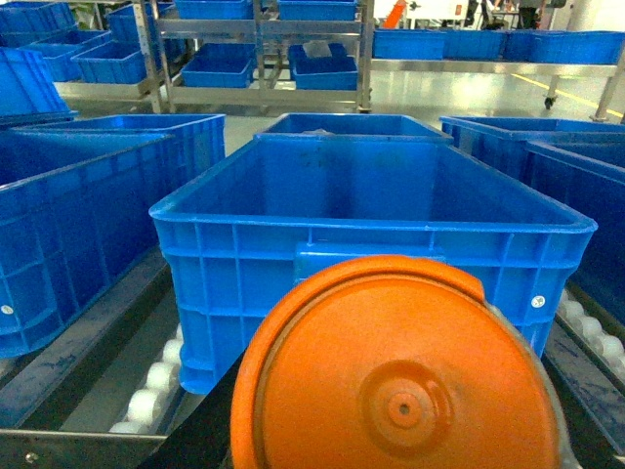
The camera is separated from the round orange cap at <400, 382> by 7.7 cm.
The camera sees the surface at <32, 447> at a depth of 28.2 cm.
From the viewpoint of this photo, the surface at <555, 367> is 35.3 cm away.
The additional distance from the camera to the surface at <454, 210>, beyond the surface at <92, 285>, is 10.2 cm.
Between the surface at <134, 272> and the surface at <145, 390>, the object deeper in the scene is the surface at <134, 272>.
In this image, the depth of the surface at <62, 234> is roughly 40.6 cm.
